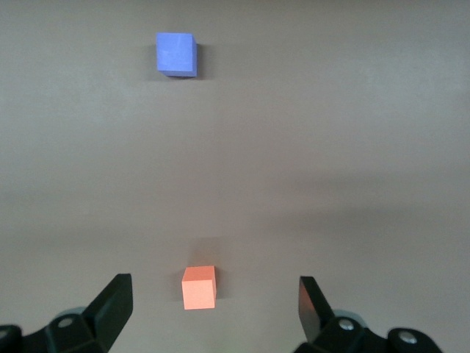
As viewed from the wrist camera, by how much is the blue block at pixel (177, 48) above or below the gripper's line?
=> 238 mm up.
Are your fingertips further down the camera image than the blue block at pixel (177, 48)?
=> Yep.
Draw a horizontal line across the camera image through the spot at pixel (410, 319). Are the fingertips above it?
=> Yep.
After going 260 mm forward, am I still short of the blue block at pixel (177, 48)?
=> Yep.
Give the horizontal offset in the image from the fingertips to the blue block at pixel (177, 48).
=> 85 mm left.
